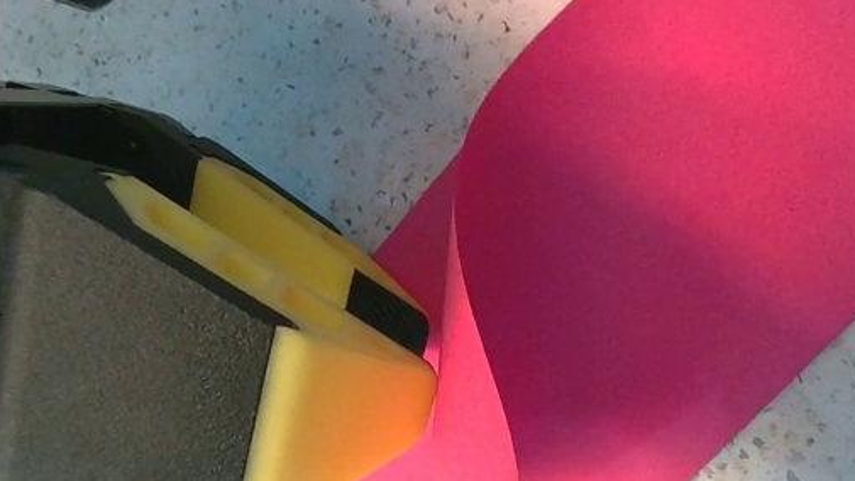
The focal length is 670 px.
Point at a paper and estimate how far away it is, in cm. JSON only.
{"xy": [803, 75], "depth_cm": 13.6}
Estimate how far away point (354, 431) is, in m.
0.107
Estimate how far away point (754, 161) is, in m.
0.139
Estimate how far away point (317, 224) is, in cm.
15.7
